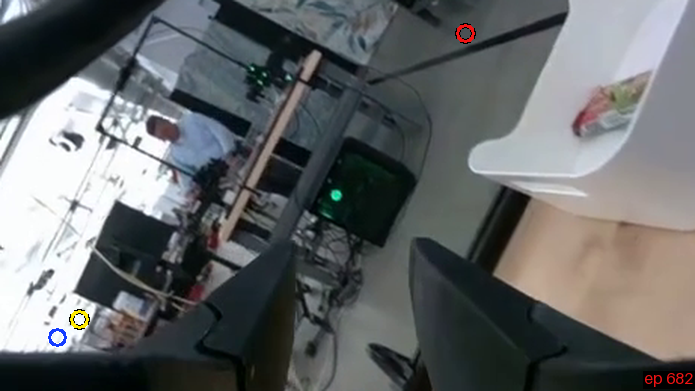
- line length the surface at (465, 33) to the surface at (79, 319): 339 cm.
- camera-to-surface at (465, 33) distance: 320 cm.
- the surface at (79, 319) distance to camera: 349 cm.
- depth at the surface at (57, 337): 348 cm.
